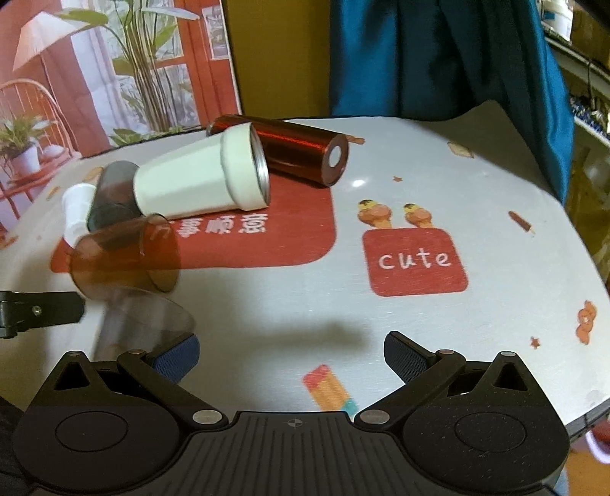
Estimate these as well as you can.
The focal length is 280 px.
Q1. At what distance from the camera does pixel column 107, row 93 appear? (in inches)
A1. 19.7 in

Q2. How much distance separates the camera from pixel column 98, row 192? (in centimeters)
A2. 25.7 cm

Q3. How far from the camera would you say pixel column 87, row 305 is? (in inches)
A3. 9.1 in

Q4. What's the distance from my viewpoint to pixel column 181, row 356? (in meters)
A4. 0.106 m

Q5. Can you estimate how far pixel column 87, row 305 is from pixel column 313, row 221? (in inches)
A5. 9.8 in

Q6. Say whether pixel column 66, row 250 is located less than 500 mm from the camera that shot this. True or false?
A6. True

